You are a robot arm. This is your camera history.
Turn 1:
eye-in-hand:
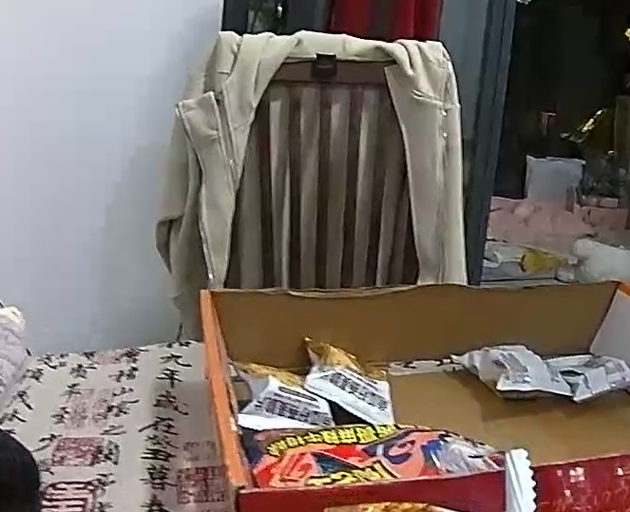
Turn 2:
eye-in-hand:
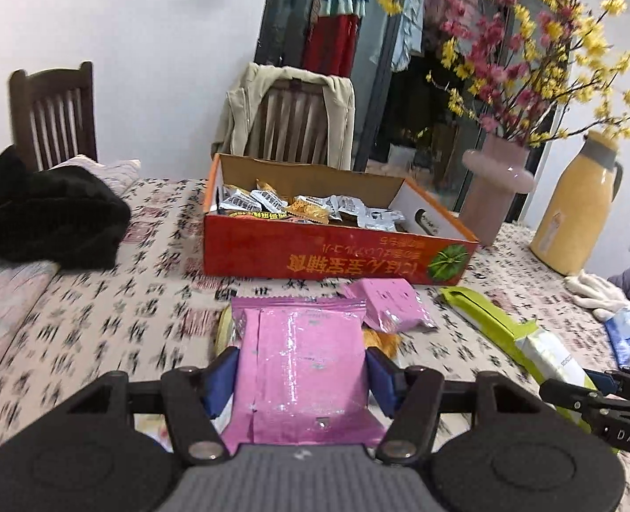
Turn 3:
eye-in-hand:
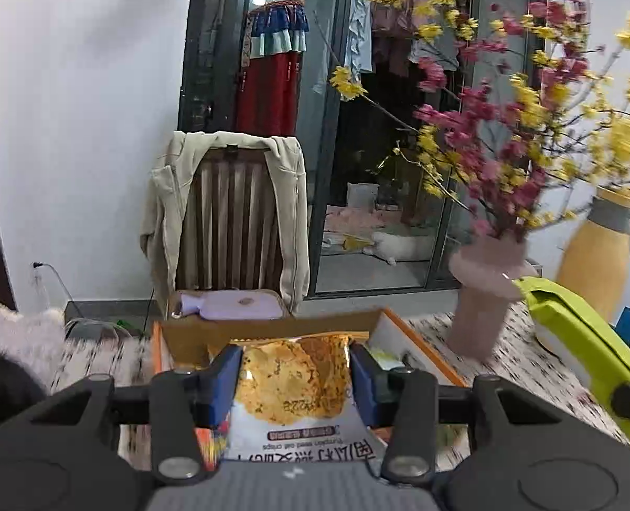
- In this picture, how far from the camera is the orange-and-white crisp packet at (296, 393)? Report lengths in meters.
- 0.13 m
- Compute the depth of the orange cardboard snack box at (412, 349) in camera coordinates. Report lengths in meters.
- 0.49 m
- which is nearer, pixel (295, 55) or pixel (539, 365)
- pixel (539, 365)
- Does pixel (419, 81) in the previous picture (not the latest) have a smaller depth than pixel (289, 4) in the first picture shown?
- no
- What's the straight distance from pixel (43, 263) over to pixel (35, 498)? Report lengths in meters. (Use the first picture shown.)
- 1.48 m
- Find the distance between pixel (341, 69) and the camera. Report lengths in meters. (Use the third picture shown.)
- 0.44 m
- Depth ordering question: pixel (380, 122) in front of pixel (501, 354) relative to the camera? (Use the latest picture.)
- no
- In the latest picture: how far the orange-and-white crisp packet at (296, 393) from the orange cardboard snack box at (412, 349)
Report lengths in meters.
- 0.39 m
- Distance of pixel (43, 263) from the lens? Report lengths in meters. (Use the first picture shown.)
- 1.71 m
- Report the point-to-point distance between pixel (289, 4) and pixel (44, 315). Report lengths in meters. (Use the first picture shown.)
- 0.98 m
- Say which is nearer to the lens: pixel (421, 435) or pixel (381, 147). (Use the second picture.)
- pixel (421, 435)
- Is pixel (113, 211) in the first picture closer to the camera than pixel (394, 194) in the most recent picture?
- yes
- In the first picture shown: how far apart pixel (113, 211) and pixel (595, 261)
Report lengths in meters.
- 1.98 m
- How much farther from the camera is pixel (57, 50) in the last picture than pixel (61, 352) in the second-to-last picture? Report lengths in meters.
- 0.98 m
